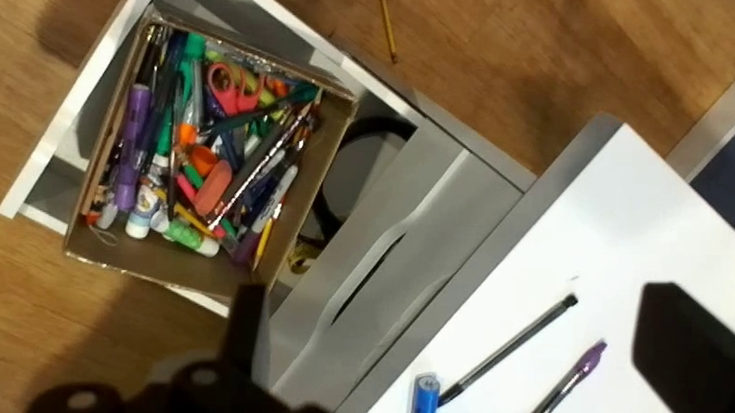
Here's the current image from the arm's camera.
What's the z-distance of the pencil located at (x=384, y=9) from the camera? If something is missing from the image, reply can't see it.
around 116.0 cm
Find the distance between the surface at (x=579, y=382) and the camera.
around 58.0 cm
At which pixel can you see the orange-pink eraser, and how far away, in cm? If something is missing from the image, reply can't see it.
(x=213, y=187), 66.0 cm
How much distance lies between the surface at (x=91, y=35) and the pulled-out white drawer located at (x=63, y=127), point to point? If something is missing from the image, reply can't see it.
around 46.6 cm
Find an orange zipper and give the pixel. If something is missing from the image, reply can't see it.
can't see it
